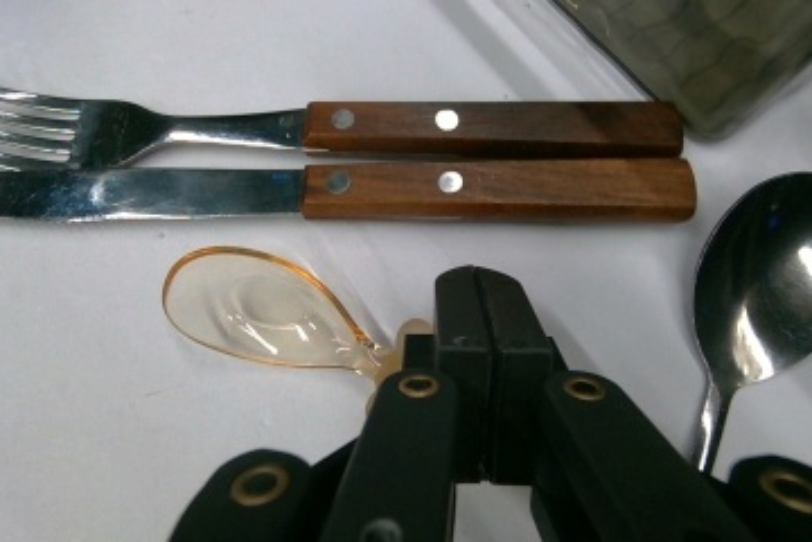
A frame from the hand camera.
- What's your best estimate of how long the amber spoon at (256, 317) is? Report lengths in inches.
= 2.1
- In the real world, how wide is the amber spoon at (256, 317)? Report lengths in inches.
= 1.0
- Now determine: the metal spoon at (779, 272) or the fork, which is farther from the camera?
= fork
